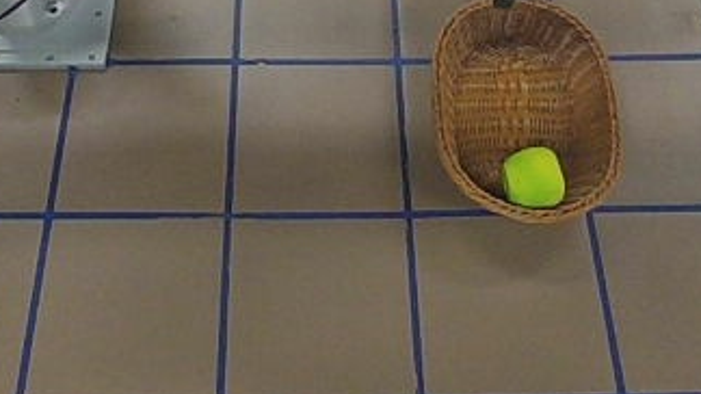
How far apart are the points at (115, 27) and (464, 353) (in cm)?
68.4
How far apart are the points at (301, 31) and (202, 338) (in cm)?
47.3
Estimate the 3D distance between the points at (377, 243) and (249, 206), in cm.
17.7
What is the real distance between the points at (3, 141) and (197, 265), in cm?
33.6
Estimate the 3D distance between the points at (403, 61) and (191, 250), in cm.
41.1
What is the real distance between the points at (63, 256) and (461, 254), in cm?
51.6
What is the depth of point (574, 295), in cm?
100.7
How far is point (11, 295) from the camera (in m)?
1.013
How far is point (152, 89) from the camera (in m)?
1.161
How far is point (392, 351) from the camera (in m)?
0.976
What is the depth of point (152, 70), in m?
1.178
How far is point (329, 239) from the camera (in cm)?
105.0
